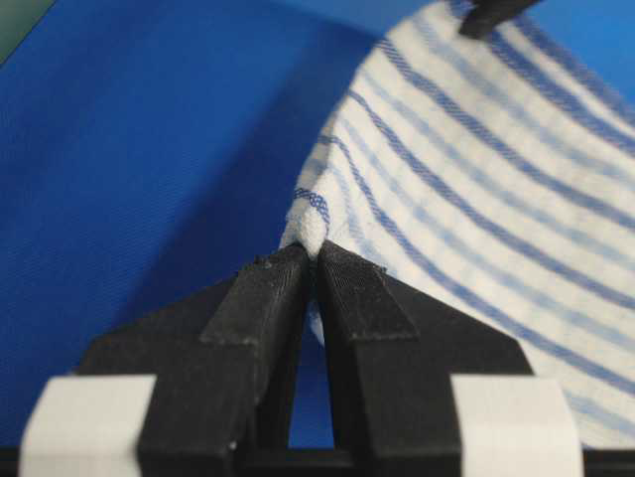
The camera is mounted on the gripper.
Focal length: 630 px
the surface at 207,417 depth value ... 6.9 cm.
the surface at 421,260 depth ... 22.2 cm.
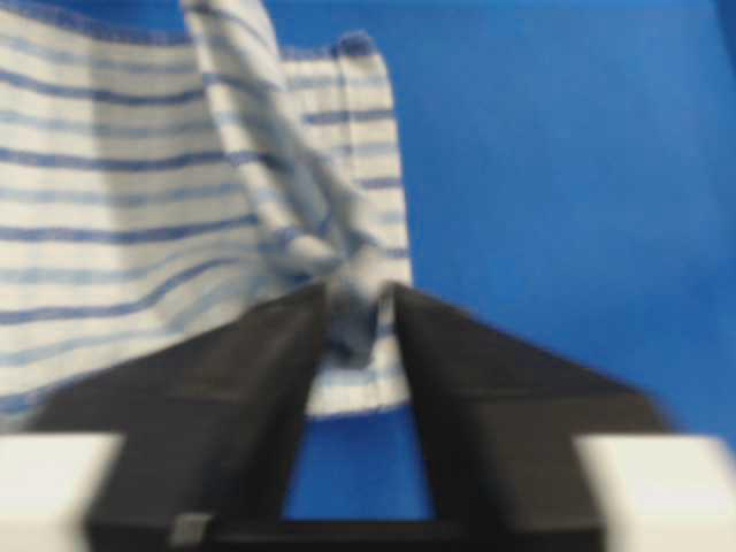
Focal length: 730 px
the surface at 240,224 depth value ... 23.6 cm.
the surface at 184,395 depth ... 9.5 cm.
